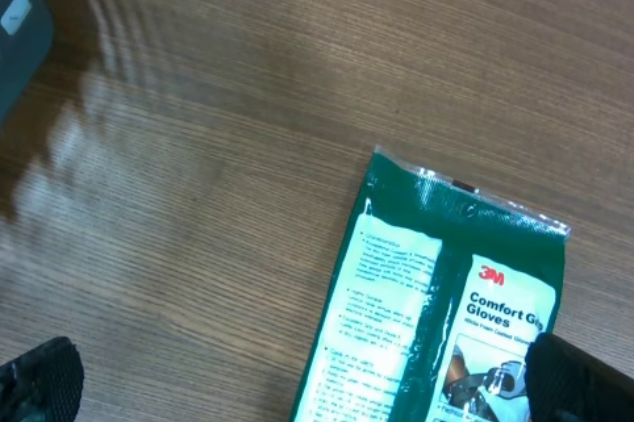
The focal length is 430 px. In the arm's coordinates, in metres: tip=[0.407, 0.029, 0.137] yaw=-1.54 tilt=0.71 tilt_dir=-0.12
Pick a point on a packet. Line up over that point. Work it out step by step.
Packet: at (445, 292)
Where the gripper would land: (269, 333)
Gap right in the picture ≈ 0.098 m
Gap up in the picture ≈ 0.023 m
Picture right, in the arm's axes = (cos(yaw), sin(yaw)) = (cos(-1.54), sin(-1.54)) = (0.031, -1.000)
Picture up, in the arm's axes = (-sin(yaw), cos(yaw)) = (1.000, 0.031)
Move = gap right × picture right + gap up × picture up = 0.098 × (0.031, -1.000) + 0.023 × (1.000, 0.031) = (0.026, -0.097) m
New position = tip + move = (0.407, 0.029) + (0.026, -0.097) = (0.433, -0.068) m
Length of the move = √(0.026² + (-0.097)²) = 0.100 m
Lined up before the move (within 0.02 m)? 0.100 ≥ 0.02, so no
